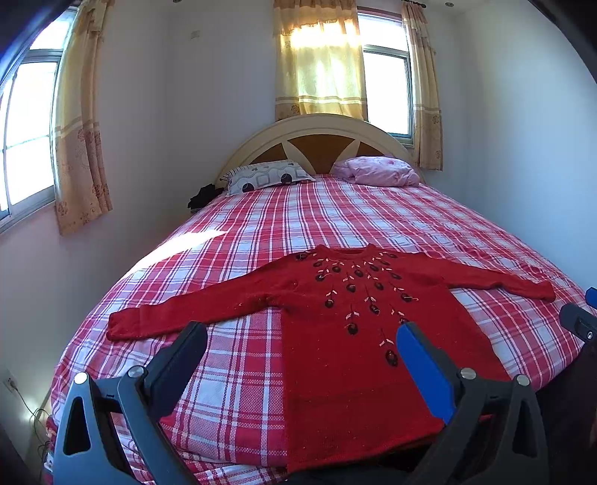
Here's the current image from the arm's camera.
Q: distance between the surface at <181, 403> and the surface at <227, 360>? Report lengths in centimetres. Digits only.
10.9

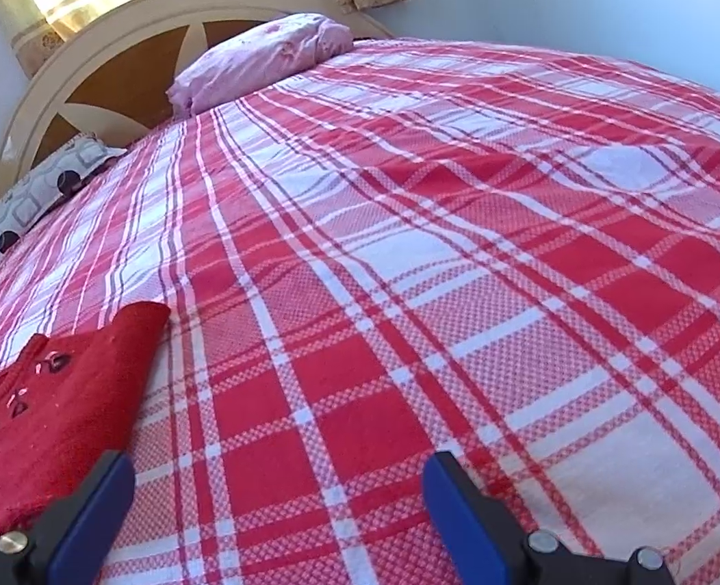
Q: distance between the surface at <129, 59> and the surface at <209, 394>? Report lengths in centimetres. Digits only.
164.0

